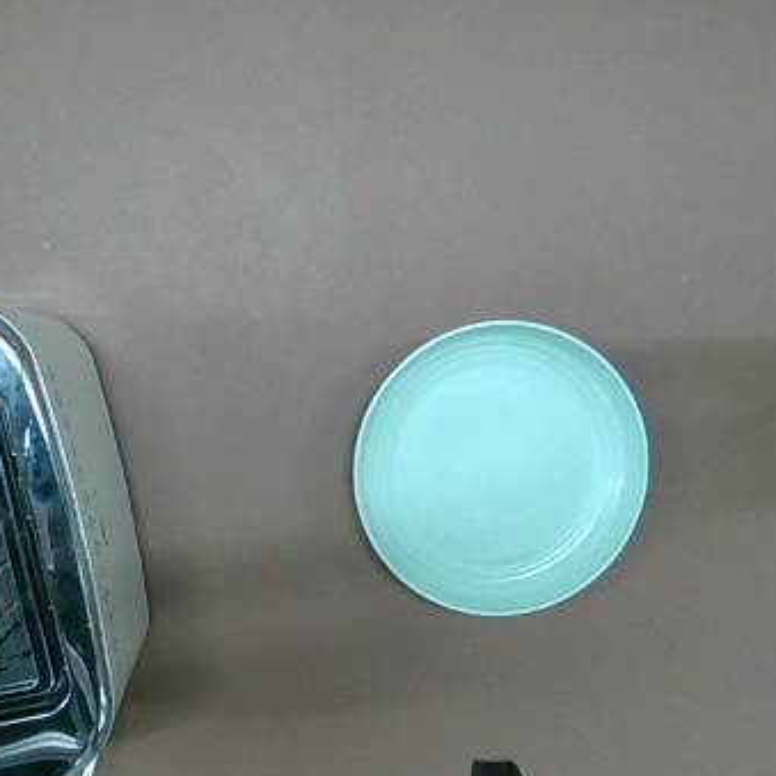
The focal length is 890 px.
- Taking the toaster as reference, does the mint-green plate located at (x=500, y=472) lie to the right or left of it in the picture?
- Right.
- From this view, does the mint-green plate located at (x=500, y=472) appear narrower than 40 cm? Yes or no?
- Yes.
